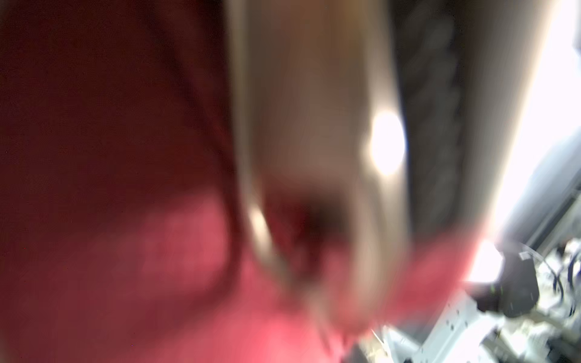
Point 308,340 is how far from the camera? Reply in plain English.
Along the camera's viewing axis, point 308,340 is 6.4 centimeters out.
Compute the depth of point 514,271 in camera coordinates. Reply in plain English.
The camera sees point 514,271 at a depth of 28.5 centimeters.
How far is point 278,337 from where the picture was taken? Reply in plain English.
Relative to the camera, point 278,337 sits at a depth of 6.8 centimeters.
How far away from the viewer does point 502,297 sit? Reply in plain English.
The photo places point 502,297 at a depth of 29.5 centimeters.
